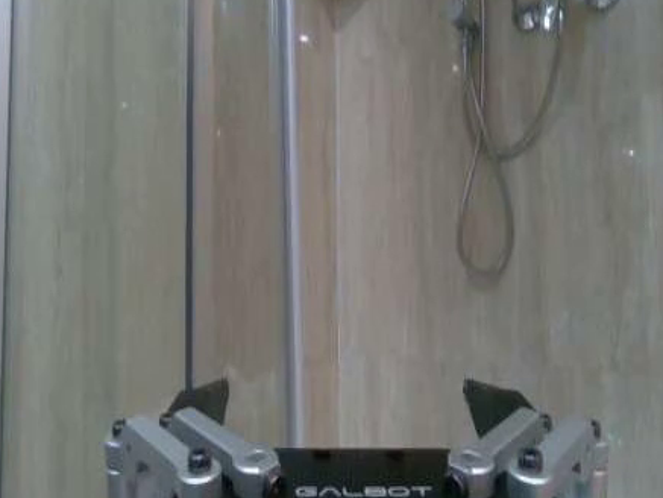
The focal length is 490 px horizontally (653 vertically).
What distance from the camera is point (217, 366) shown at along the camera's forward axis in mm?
432

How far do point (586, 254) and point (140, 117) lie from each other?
891 millimetres

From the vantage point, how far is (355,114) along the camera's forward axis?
133.2 centimetres

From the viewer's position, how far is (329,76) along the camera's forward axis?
53.34 inches

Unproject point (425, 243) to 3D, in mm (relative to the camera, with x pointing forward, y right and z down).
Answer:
(1208, 226, -10)

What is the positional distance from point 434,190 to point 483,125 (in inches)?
6.26

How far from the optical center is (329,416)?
1.301 meters

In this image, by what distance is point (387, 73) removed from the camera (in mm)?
1283

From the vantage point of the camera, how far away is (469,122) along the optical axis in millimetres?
1154

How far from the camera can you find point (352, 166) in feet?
4.367

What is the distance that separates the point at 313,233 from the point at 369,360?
0.284 metres

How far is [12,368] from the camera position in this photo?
62.3 centimetres

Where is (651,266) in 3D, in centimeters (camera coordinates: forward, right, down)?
(95.1, 60.9, 2.5)

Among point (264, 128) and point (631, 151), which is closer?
point (264, 128)

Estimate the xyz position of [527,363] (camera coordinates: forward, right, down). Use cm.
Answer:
(106.7, 41.6, 18.3)

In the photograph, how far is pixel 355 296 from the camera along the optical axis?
51.43 inches

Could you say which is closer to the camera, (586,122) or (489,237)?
(586,122)

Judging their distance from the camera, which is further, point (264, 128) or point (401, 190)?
point (401, 190)

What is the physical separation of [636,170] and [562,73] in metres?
0.212

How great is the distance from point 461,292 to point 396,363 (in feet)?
0.697

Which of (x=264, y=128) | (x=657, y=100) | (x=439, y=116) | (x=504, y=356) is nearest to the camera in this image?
(x=264, y=128)

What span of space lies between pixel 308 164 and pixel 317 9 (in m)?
0.330

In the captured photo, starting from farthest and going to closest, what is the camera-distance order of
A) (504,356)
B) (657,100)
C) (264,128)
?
(504,356)
(657,100)
(264,128)
